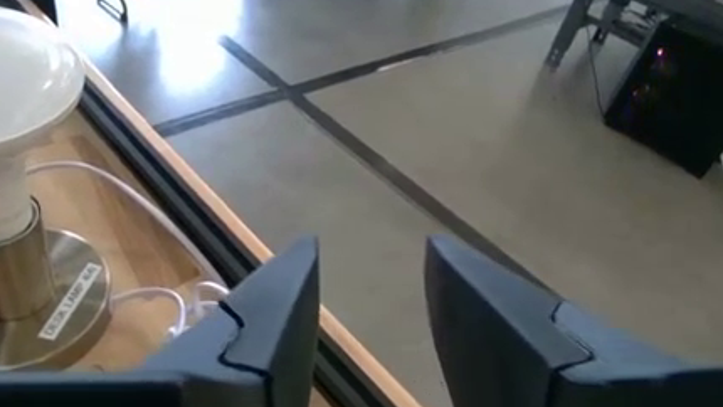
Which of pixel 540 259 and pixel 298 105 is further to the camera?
pixel 298 105

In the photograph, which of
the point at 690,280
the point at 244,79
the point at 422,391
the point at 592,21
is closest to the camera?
the point at 422,391

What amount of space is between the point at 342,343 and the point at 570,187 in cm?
187.4

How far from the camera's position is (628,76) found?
2.316 metres

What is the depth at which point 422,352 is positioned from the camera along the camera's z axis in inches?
53.60

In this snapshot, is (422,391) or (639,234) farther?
(639,234)

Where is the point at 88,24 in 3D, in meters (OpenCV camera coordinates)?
(-1.114, -0.728, 2.121)

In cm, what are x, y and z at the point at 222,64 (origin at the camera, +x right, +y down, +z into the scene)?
(-55.1, -55.0, 211.4)

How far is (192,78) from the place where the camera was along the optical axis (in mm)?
1998

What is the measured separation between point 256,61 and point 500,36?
55.35 inches

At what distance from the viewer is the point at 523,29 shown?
3057 mm

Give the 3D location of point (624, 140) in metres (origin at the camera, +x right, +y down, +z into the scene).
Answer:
(1.119, -0.272, 2.379)

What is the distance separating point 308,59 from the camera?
2293 millimetres

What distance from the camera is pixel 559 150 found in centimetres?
219.6

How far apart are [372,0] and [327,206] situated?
1666 mm

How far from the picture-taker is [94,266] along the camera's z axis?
0.323 meters

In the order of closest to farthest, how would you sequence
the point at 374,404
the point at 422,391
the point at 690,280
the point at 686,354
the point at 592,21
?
the point at 374,404 → the point at 422,391 → the point at 686,354 → the point at 690,280 → the point at 592,21

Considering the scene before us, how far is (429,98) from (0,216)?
212.6 cm

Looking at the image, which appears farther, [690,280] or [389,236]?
[690,280]

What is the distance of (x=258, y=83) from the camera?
6.811 ft

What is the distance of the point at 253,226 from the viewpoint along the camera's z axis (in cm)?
153.1

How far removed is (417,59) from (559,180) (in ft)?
2.866

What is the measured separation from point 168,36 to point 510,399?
7.809 ft
